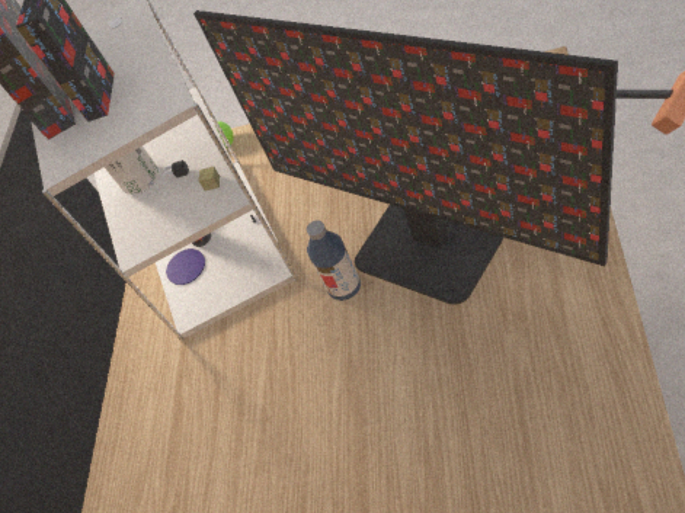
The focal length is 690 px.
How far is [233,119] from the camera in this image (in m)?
2.83

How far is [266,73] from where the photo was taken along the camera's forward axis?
1.06 metres

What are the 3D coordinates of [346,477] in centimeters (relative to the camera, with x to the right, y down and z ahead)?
(0.6, 34.0, 107.3)

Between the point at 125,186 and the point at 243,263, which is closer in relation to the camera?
the point at 125,186

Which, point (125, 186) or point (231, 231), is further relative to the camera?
point (231, 231)

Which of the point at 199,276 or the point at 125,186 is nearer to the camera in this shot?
the point at 125,186

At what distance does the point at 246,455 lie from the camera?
1.13 meters

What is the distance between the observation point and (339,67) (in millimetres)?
966

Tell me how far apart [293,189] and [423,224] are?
1.115 feet

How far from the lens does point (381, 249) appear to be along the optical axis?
4.231 feet

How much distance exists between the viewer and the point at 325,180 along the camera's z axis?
124.9 cm

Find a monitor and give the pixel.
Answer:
[432,140]

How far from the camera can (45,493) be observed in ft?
4.55

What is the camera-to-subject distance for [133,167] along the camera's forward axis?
116.3 cm

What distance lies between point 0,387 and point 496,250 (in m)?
0.98

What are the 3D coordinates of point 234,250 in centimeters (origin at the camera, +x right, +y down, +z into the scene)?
(-21.4, -1.3, 137.2)

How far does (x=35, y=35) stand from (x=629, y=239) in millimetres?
1700

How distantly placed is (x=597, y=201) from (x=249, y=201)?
0.50 meters

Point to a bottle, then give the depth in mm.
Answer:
[332, 262], 1165 mm
